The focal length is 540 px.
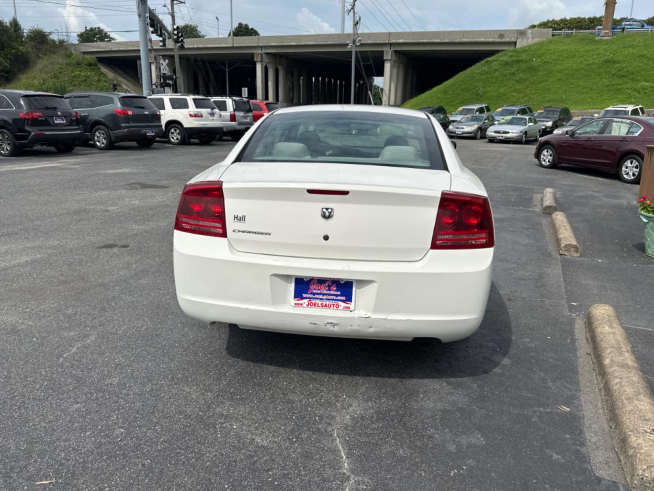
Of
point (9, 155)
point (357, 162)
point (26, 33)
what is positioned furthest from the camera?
point (26, 33)

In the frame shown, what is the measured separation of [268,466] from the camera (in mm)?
2534

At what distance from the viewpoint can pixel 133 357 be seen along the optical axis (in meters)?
3.54

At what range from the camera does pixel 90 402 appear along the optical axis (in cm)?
300

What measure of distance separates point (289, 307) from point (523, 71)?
161 feet

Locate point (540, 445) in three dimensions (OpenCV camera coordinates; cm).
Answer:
(110, 102, 278)

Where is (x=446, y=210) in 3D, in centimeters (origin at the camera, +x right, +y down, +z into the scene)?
(67, -20, 301)

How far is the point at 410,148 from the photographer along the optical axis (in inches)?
149

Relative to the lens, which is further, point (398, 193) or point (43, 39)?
point (43, 39)

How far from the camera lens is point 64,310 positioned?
427cm

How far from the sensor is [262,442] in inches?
107

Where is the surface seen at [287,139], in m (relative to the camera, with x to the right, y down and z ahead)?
(-0.29, -0.77, 3.95)

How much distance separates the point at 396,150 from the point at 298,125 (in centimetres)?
84

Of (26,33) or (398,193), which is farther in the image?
(26,33)

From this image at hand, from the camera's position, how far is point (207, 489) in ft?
7.76

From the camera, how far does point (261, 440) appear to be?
2.73 m

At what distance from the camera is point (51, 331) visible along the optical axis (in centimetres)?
389

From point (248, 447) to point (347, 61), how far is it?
229 ft

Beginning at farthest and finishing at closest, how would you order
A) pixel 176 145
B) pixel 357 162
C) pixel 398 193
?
pixel 176 145
pixel 357 162
pixel 398 193

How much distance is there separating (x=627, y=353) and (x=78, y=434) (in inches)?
128

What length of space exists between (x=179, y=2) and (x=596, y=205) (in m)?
41.1

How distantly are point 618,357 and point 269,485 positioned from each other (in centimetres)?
233

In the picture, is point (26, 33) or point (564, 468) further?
point (26, 33)
